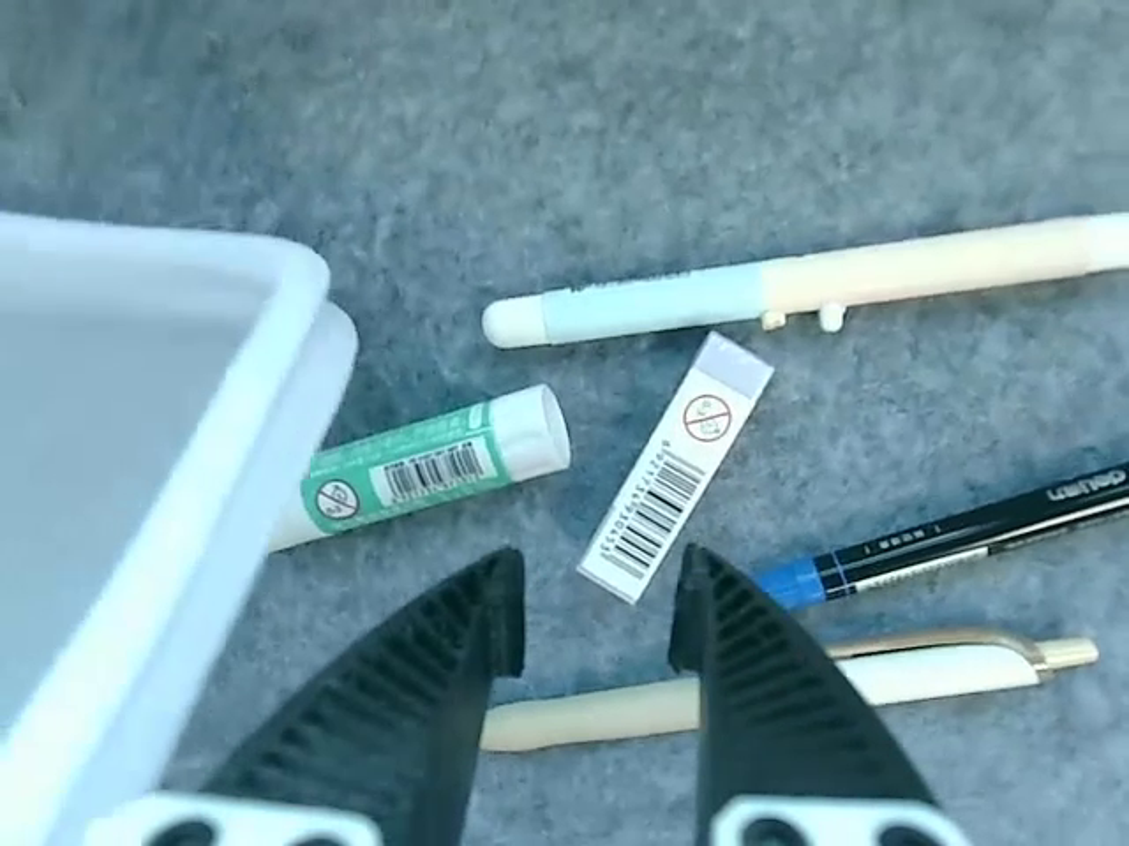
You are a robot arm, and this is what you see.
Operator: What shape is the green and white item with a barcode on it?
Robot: A cylinder
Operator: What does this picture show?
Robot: It shows a gripper's two dark fingers above pens and other small stationery items on a grey-blue surface, next to a white container.
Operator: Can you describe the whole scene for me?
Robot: Several stationery items, including pens, a green and white glue stick and a small white barcoded block, lie on a mottled grey-blue surface. Part of a white plastic container shows on the left. Two dark, ridged gripper fingers reach in from the bottom edge.
